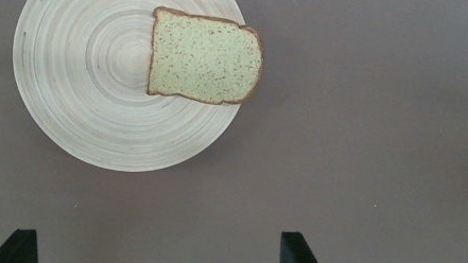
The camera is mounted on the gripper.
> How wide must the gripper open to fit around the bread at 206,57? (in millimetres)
I'd put it at 141 mm.
